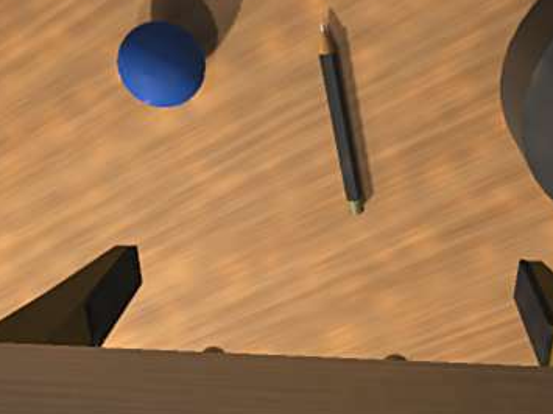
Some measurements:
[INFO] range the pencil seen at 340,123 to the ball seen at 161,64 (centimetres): 8
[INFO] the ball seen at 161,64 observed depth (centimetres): 25
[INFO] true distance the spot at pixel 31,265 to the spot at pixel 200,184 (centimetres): 12
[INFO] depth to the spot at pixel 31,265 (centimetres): 35
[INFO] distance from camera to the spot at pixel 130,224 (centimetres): 33
